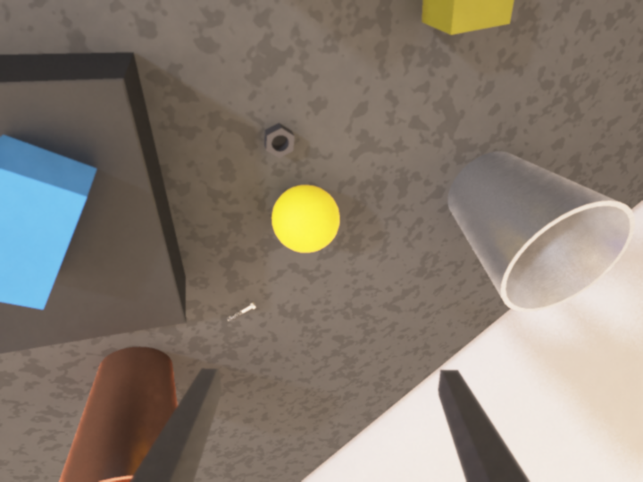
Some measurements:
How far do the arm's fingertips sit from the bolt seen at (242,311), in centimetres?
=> 19.6 cm
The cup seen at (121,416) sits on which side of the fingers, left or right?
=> left
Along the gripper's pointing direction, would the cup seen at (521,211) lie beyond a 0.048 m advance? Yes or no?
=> yes
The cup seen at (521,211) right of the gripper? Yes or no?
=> yes
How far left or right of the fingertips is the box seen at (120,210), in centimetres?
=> left: 10.2 cm
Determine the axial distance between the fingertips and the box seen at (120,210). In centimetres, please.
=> 7.8 cm
